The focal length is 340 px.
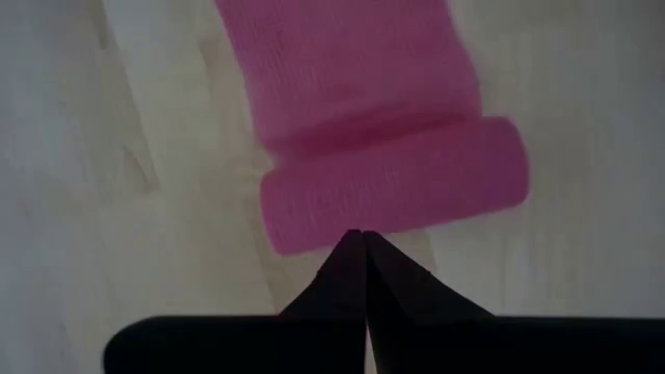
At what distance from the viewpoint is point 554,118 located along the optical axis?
6.01 inches

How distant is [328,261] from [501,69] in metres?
0.13

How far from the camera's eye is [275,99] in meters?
0.16

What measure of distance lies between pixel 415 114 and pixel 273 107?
6.8 centimetres

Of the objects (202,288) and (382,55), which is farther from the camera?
(202,288)

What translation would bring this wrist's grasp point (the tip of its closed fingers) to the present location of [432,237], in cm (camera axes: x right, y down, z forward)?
(3.8, 0.4, 5.6)

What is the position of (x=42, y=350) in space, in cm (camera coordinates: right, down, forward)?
(-17.5, 9.6, 19.9)

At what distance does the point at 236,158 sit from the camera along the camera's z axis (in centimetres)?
17.2

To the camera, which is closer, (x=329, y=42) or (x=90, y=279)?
(x=329, y=42)

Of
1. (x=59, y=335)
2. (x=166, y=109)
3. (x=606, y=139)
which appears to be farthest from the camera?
(x=59, y=335)

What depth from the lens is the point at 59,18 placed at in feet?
0.57

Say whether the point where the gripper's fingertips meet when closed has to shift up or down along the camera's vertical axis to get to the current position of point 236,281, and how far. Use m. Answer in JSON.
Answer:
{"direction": "down", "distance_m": 0.030}

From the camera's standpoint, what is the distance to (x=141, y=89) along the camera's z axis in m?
0.17

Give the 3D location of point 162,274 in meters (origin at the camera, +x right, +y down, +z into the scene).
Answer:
(-0.095, 0.047, 0.184)

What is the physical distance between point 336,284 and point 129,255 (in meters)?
0.16

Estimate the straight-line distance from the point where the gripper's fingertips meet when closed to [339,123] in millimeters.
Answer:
73

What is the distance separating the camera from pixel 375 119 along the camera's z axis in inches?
6.25

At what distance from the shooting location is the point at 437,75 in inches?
6.03

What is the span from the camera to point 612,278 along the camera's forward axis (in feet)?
0.52

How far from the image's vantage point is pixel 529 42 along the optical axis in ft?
0.49

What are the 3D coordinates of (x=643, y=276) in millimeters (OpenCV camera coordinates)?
(145, 41, 156)

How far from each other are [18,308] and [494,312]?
10.58 inches

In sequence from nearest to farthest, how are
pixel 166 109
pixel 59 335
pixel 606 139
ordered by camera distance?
pixel 606 139
pixel 166 109
pixel 59 335

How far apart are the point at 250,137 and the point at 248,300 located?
87 mm

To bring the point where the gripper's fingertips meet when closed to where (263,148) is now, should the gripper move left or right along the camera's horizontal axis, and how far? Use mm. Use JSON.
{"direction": "left", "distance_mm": 46}

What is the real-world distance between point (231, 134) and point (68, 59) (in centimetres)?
9.7

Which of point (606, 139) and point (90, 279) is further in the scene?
point (90, 279)
